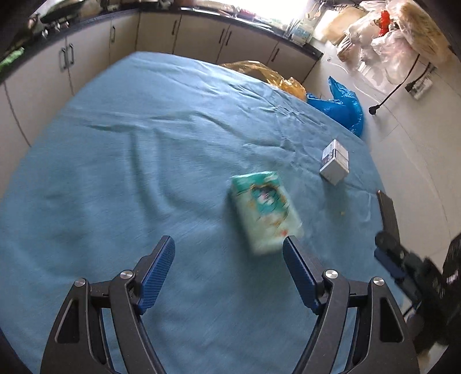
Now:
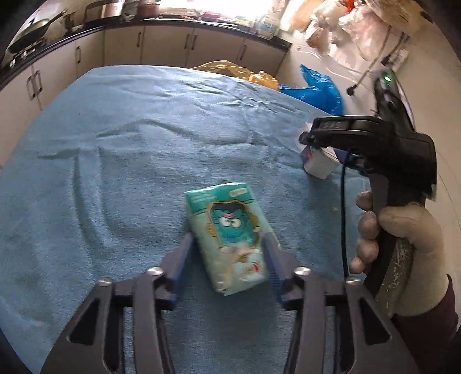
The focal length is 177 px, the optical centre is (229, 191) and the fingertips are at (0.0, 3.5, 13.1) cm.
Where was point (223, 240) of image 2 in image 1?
[260, 213]
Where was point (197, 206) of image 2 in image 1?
[241, 187]
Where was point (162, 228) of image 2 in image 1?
[212, 203]
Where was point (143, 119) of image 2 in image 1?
[195, 111]
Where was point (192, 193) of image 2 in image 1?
[237, 177]
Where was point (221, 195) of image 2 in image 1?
[259, 180]
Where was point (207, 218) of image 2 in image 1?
[248, 196]
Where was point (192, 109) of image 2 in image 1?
[236, 109]
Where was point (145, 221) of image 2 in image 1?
[198, 196]
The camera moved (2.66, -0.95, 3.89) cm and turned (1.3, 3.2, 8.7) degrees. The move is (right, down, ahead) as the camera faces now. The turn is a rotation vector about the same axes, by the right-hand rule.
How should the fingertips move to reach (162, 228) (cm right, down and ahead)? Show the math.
In image 1: (212, 203)
Lens distortion: too large to triangulate
Depth ≈ 12.3 cm
Right of the camera ≈ -4.9 cm
Down from the camera ≈ 2.8 cm
Offset = (right, down, depth) - fingertips = (-4.9, 2.8, 12.3) - (0.0, 3.5, 13.1) = (-4.9, -0.7, -0.8) cm
Is that point where the fingertips would close? maybe
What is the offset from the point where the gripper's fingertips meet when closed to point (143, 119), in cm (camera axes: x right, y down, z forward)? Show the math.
In image 1: (195, 111)
Lens distortion: too large to triangulate
Depth ≈ 18.1 cm
Right of the camera ≈ -10.2 cm
Down from the camera ≈ -8.6 cm
Offset = (right, down, depth) - fingertips = (-10.2, -8.6, 18.1) - (0.0, 3.5, 13.1) = (-10.2, -12.1, 5.0) cm
Is that point where the fingertips would close? no
